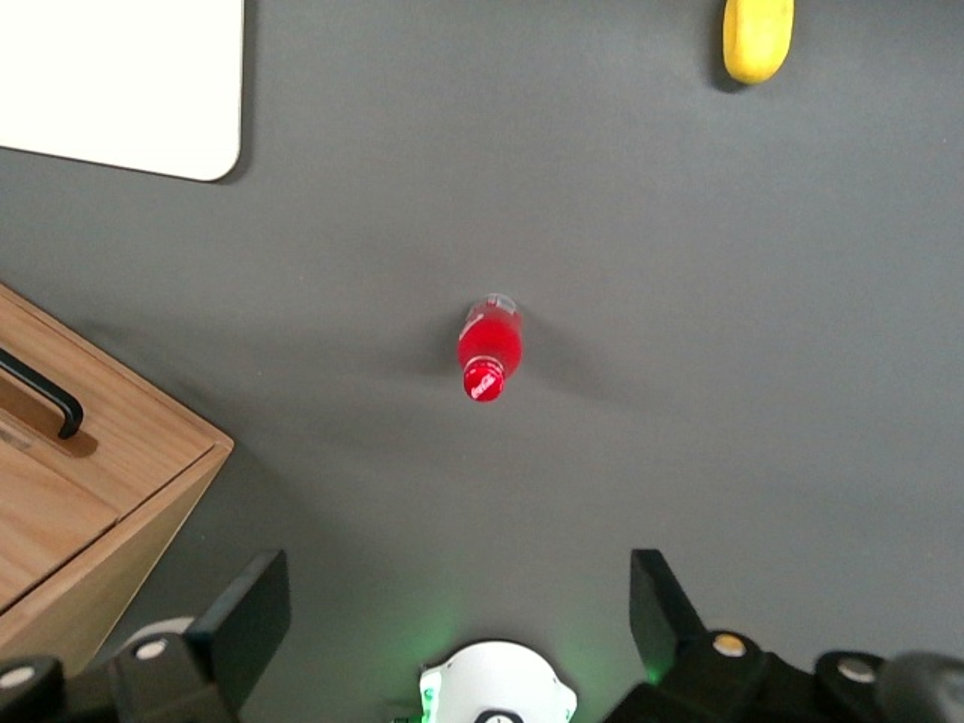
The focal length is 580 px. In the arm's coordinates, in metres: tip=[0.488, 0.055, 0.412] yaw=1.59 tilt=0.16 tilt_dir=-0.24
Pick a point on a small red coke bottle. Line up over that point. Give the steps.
Small red coke bottle: pixel (490, 339)
Where the gripper would land: (495, 309)
Error right in the image: about -0.002 m
Error up in the image: about -0.010 m
Image right, in the arm's axes = (cos(yaw), sin(yaw)) = (cos(1.59), sin(1.59)) = (-0.019, 1.000)
Image up, in the arm's axes = (-sin(yaw), cos(yaw)) = (-1.000, -0.019)
Move = error right * image right + error up * image up = -0.002 * (-0.019, 1.000) + (-0.010) * (-1.000, -0.019) = (0.010, -0.002) m
Target = tip + move = (0.488, 0.055) + (0.010, -0.002) = (0.498, 0.053) m
Length of the move = sqrt(0.010^2 + (-0.002)^2) = 0.010 m
Already lined up (within 0.02 m)? 0.010 < 0.02, so yes
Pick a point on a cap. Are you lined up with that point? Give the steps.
Cap: pixel (484, 377)
Where the gripper would land: (495, 309)
Error right in the image: about -0.004 m
Error up in the image: about -0.024 m
Image right, in the arm's axes = (cos(yaw), sin(yaw)) = (cos(1.59), sin(1.59)) = (-0.019, 1.000)
Image up, in the arm's axes = (-sin(yaw), cos(yaw)) = (-1.000, -0.019)
Move = error right * image right + error up * image up = -0.004 * (-0.019, 1.000) + (-0.024) * (-1.000, -0.019) = (0.024, -0.004) m
Target = tip + move = (0.488, 0.055) + (0.024, -0.004) = (0.512, 0.051) m
Length of the move = sqrt(0.024^2 + (-0.004)^2) = 0.024 m
Lined up (within 0.02 m)? 0.024 >= 0.02, so no
